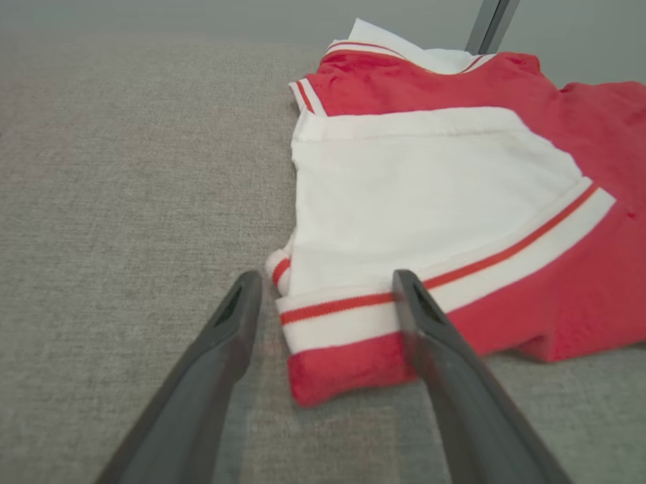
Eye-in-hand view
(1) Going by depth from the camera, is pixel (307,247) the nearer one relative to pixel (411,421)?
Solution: Nope.
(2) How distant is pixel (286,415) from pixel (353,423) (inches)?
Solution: About 0.8 inches.
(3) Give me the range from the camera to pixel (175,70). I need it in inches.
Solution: About 9.4 inches.
